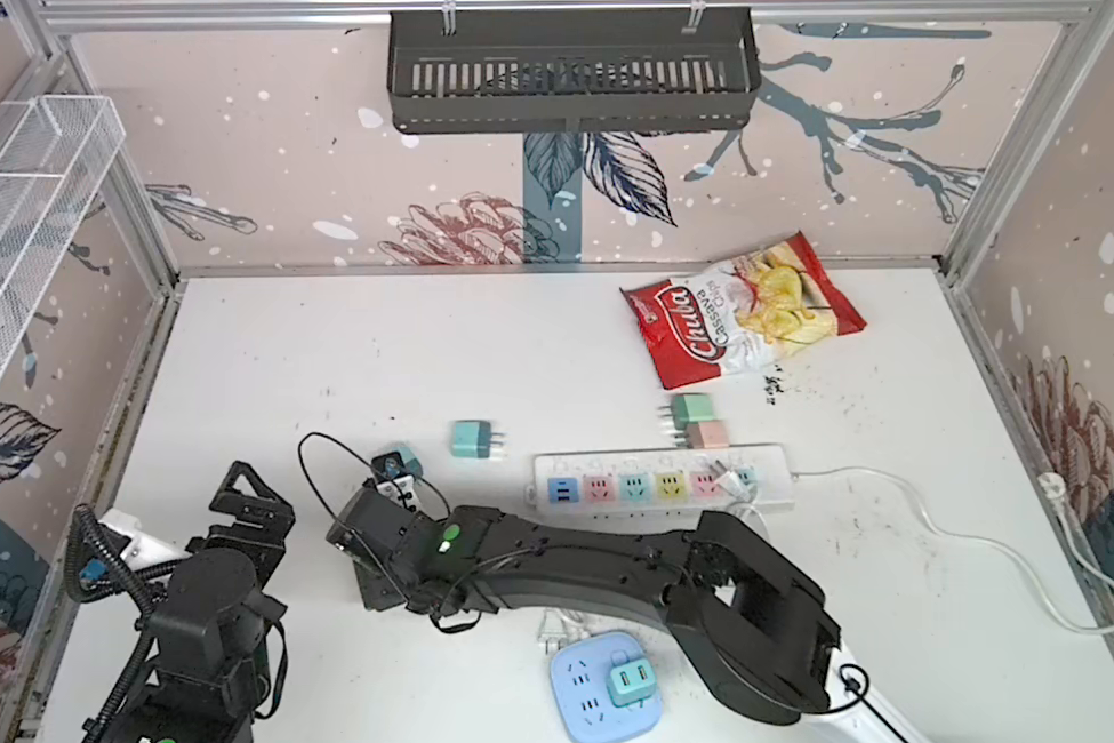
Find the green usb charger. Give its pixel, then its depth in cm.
(686, 408), 104.7 cm
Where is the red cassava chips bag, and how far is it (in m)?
(732, 317), 1.115 m
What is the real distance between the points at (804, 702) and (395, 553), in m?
0.342
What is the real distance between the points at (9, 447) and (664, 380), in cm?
78.4
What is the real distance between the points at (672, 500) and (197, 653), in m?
0.565
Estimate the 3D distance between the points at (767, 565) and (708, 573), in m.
0.043
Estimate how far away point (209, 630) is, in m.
0.541
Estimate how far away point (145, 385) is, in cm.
113.5
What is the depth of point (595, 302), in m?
1.189
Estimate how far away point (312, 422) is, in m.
1.065
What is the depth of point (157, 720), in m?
0.557
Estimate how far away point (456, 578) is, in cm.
65.6
